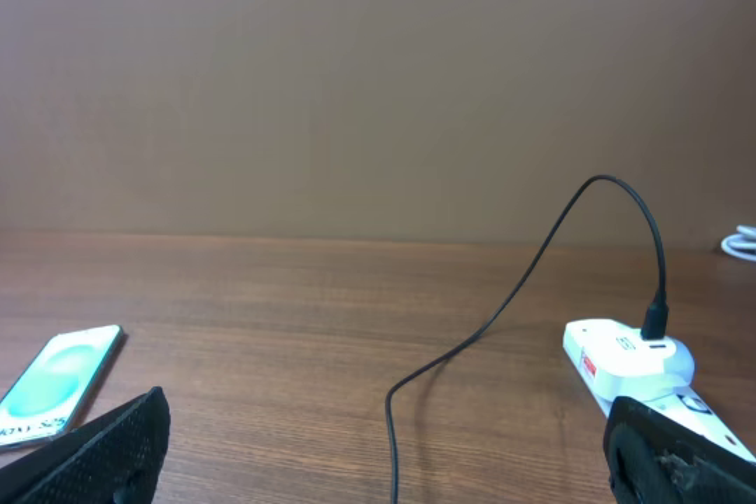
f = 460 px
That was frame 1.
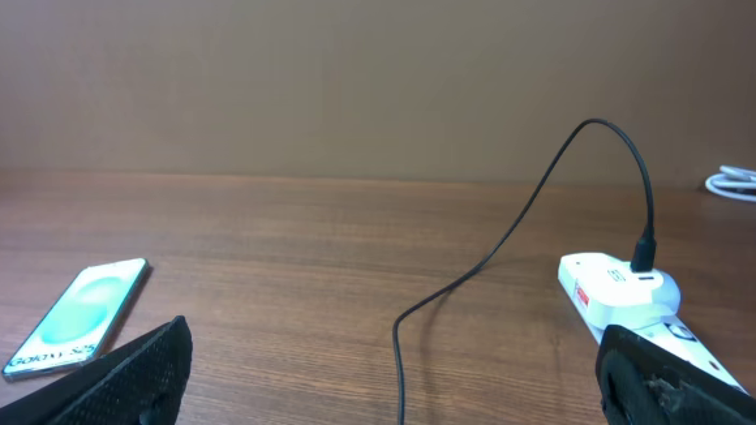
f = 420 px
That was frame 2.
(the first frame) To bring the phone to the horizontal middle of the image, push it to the right.
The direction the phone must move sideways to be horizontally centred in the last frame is right.
